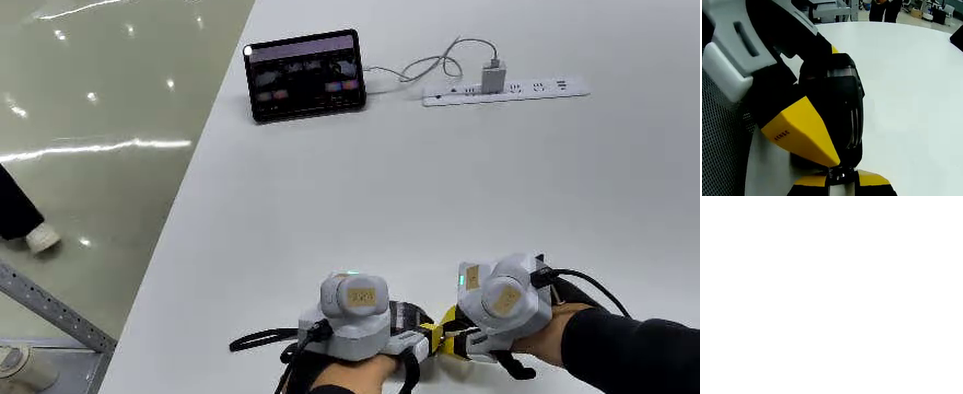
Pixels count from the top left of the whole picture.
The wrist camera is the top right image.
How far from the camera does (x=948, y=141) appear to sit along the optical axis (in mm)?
125

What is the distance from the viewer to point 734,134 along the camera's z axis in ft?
0.481

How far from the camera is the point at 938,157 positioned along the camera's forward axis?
115 millimetres

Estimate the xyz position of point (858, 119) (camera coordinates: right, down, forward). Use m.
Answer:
(0.016, 0.014, 0.088)

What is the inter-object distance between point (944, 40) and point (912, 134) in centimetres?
45.1

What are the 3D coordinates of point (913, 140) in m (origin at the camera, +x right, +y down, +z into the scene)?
(0.091, 0.047, 0.135)

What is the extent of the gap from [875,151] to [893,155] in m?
0.021

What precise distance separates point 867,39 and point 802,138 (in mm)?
309

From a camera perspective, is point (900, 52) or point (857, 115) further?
point (900, 52)

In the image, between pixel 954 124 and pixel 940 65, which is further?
pixel 940 65

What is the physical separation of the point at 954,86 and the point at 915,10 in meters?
4.704

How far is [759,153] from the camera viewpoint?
137 millimetres

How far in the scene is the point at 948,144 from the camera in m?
0.122

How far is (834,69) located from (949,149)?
0.162 meters

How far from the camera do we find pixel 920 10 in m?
3.261

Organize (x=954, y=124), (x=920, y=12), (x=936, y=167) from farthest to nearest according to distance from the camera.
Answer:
(x=920, y=12) → (x=954, y=124) → (x=936, y=167)

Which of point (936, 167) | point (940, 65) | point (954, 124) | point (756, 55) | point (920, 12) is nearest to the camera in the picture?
point (756, 55)

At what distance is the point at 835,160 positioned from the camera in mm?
80

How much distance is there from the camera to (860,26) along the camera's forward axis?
386 millimetres

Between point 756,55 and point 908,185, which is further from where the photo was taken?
point 908,185

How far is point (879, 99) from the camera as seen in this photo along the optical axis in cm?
18.0

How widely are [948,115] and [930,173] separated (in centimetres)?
9.5

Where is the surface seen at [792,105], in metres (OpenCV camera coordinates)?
(-0.019, 0.003, 0.065)
